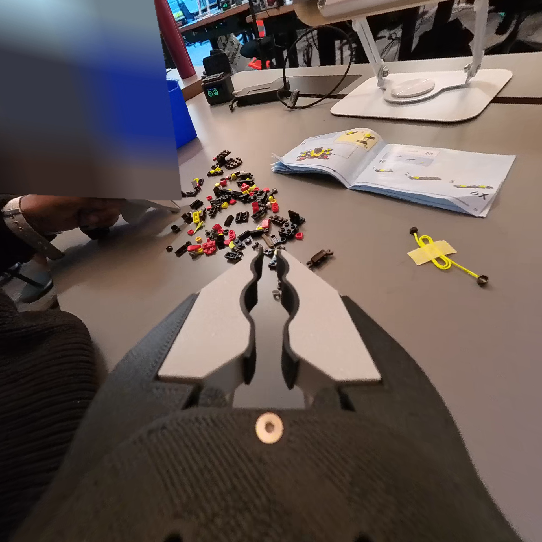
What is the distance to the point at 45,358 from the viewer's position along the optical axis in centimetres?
18.8

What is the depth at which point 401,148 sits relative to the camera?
29.6cm

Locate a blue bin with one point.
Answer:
[181,117]

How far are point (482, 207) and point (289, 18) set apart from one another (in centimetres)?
233.5

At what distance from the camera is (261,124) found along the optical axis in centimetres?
47.3

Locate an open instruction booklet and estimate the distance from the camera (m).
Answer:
[396, 173], 0.266 m

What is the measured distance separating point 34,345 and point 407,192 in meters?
0.38

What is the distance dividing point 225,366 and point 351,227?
21.4cm

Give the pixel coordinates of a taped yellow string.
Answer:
(434, 253)

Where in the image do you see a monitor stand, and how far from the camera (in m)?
(410, 96), 0.361 m

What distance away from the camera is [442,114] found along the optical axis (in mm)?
319

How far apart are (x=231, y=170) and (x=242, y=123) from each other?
19.2 centimetres

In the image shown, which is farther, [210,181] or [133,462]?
[210,181]

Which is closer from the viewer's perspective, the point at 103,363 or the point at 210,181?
the point at 103,363

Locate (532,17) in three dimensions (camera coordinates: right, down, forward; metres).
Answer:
(2.365, -2.286, 2.054)

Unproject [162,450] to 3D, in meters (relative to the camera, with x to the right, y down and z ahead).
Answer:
(-0.022, 0.037, 0.046)

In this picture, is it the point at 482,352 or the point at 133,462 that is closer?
the point at 133,462

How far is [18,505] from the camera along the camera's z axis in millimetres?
133

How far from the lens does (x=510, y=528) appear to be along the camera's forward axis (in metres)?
0.04

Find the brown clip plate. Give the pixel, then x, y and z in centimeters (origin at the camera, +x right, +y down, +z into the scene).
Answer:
[319,258], at (4.7, -1.2, 21.8)

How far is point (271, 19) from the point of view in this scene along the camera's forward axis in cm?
173.6

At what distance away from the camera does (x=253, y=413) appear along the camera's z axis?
5.2 cm
